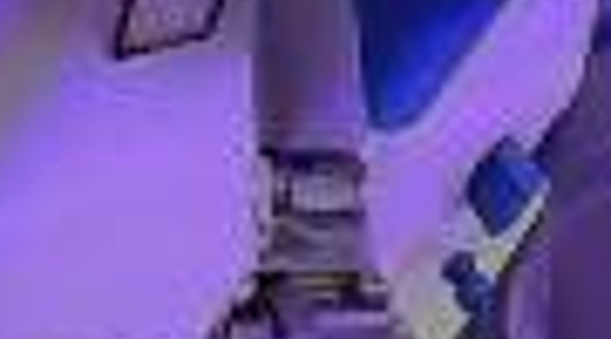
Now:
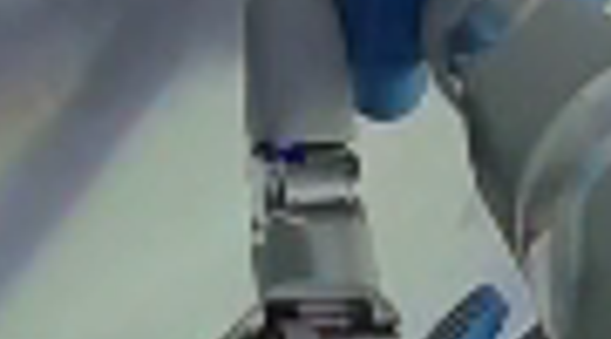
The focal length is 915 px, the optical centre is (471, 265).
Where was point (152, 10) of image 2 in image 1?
out of view
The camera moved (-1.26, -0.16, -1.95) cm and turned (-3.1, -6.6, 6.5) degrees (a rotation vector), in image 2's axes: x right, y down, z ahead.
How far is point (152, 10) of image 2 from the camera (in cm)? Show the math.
Match in image 1: out of view, so can't triangulate
Depth ≈ 12.5 cm
